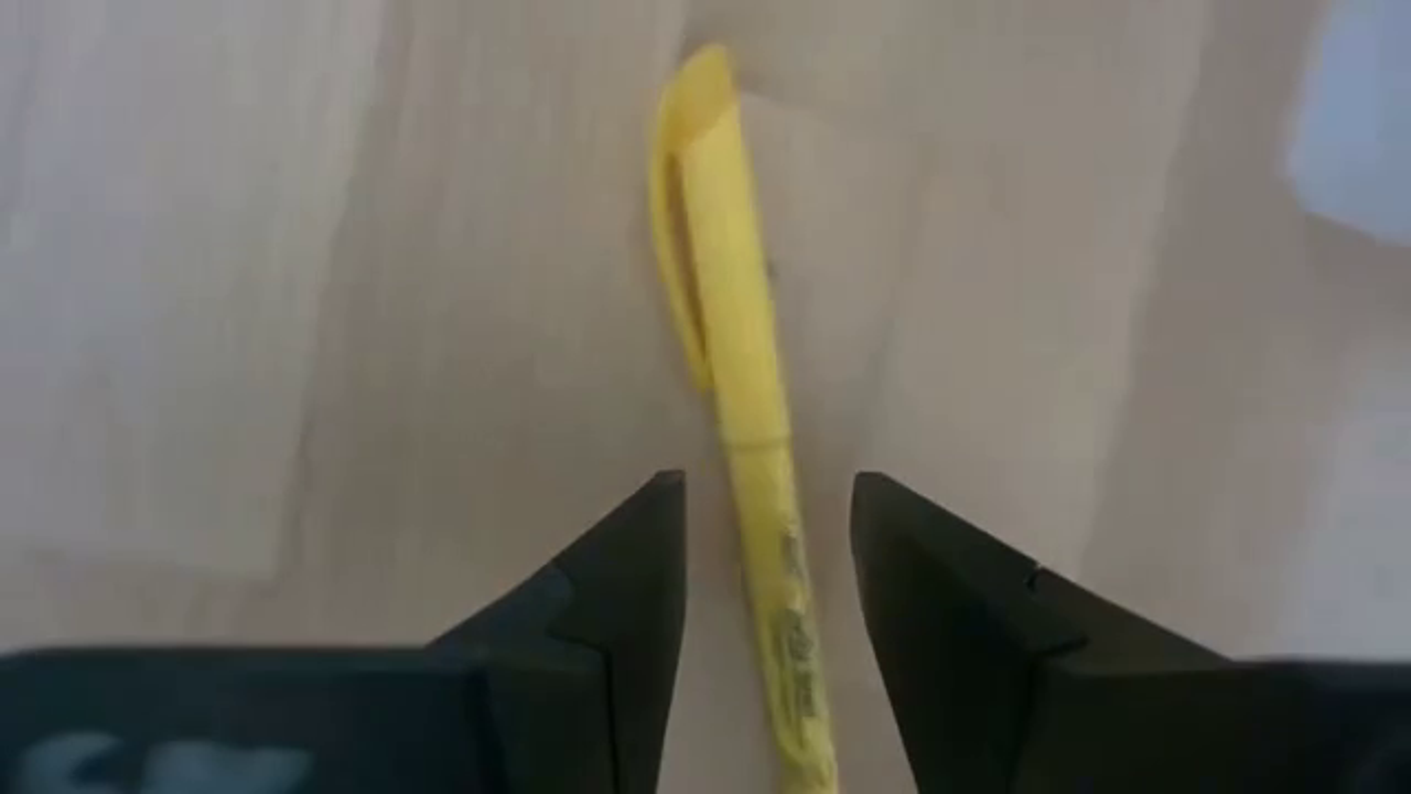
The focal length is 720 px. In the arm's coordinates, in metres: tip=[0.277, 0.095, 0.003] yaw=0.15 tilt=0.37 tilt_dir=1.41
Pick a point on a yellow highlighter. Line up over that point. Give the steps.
Yellow highlighter: pixel (748, 451)
Spot straight below the gripper: (762, 506)
Gap right in the image ≈ -0.003 m
Gap up in the image ≈ 0.009 m
Image right, in the arm's axes = (cos(yaw), sin(yaw)) = (cos(0.15), sin(0.15)) = (0.989, 0.149)
Image up, in the arm's axes = (-sin(yaw), cos(yaw)) = (-0.149, 0.989)
Move = gap right · image right + gap up · image up = -0.003 · (0.989, 0.149) + 0.009 · (-0.149, 0.989) = (-0.004, 0.008) m
Target = tip + move = (0.277, 0.095) + (-0.004, 0.008) = (0.273, 0.103) m
Length of the move = √((-0.004)² + 0.008²) = 0.009 m
Lined up to begin with (within 0.02 m)? 0.009 < 0.02, so yes
